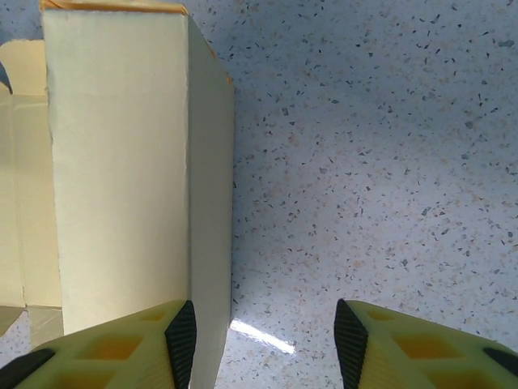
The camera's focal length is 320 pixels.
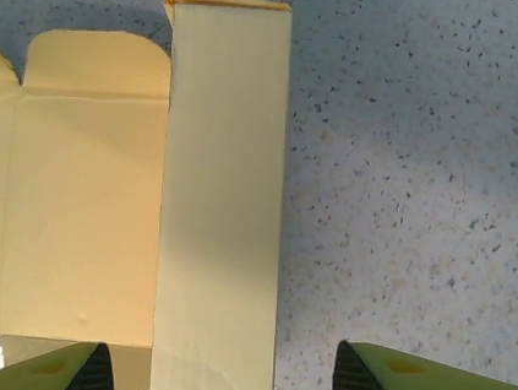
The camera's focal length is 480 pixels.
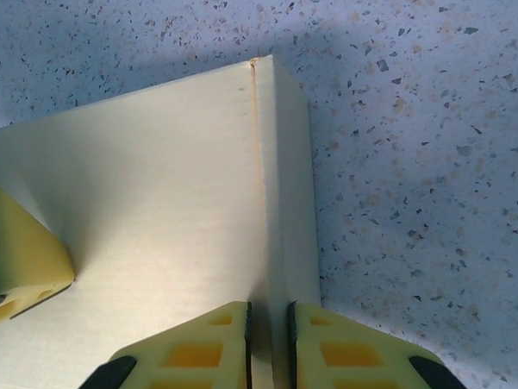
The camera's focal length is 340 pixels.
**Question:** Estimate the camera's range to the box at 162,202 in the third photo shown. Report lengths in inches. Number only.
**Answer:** 4.2

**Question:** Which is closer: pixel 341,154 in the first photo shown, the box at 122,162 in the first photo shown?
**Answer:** box at 122,162 in the first photo shown

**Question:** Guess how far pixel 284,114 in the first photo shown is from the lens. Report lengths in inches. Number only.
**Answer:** 7.2

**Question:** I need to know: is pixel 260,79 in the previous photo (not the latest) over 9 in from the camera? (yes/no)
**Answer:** no

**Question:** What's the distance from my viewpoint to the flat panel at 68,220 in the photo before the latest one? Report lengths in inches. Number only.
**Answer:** 10.1

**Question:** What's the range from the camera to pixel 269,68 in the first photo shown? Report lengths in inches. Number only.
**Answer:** 7.1

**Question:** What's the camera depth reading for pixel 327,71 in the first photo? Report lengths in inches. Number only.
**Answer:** 7.0

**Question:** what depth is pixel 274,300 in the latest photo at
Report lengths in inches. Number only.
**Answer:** 3.6

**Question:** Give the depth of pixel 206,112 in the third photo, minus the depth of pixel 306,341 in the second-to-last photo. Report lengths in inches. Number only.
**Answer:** -6.0

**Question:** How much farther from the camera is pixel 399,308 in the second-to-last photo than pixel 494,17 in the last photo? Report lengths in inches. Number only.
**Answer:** 5.7

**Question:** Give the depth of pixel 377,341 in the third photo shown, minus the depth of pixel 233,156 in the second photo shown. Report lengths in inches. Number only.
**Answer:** -3.4

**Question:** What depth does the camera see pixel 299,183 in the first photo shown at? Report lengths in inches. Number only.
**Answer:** 7.3

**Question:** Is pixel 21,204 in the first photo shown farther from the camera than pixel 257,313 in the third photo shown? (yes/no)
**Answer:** yes

